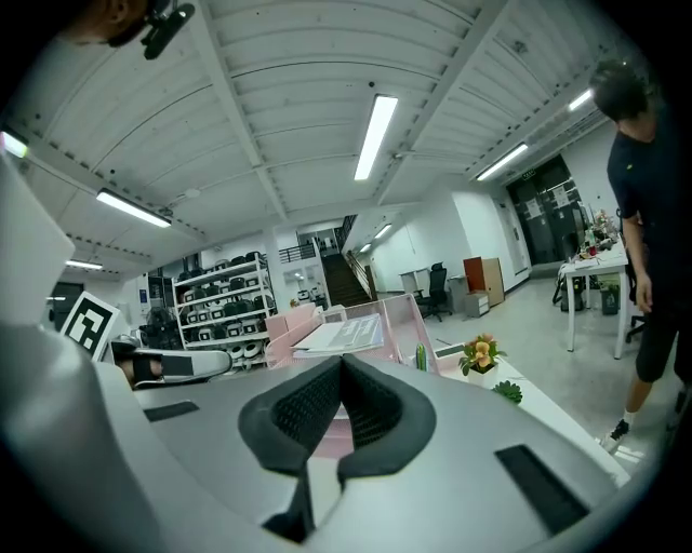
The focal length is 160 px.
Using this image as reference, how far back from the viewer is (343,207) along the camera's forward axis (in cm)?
338.7

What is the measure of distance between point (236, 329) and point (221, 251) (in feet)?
11.222

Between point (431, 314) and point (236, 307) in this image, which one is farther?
point (431, 314)

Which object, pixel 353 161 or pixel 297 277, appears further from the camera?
pixel 297 277

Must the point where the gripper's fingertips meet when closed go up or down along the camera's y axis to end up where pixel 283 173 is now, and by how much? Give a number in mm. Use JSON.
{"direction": "up", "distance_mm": 1541}

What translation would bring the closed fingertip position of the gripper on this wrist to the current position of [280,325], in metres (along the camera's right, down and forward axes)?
(-0.147, 0.073, 0.266)

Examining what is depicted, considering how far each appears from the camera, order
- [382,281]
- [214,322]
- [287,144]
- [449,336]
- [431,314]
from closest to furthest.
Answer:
[287,144], [449,336], [214,322], [431,314], [382,281]

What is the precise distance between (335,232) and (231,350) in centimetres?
459.8

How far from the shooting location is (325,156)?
1.910 m

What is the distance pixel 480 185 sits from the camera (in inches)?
112.76

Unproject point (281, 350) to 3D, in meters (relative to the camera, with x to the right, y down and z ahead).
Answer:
(-0.138, 0.170, 0.329)

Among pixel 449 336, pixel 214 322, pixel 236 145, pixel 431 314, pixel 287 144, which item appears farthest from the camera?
pixel 431 314

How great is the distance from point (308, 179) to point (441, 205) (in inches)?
107.40

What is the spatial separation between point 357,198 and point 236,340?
3.711 metres

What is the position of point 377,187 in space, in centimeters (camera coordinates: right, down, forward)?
(69.6, -178.4, 308.7)

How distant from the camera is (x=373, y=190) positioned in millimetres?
3187

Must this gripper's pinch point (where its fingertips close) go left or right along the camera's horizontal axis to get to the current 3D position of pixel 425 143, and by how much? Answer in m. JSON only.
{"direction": "right", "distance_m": 1.249}

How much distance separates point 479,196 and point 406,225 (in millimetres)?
2039

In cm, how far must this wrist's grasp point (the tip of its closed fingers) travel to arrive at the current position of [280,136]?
224.8

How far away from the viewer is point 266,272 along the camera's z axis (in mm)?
3048

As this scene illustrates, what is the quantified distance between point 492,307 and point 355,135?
3.645 m

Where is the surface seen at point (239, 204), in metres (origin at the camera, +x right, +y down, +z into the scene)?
(-1.854, -1.233, 2.480)

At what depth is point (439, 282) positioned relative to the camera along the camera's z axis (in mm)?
2971

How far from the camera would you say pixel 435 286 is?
10.034ft

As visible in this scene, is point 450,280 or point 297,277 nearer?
point 450,280

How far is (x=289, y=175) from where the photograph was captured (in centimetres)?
219.3

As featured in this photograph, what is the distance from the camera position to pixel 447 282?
9.842 ft
